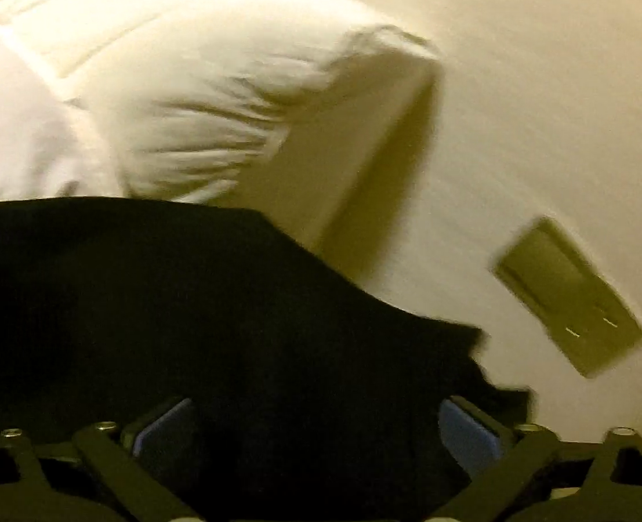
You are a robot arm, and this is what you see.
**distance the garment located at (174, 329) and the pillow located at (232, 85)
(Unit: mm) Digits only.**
182

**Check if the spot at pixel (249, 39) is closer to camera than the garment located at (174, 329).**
no

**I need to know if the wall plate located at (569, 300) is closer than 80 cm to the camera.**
yes

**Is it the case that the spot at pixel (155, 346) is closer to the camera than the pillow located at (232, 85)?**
yes

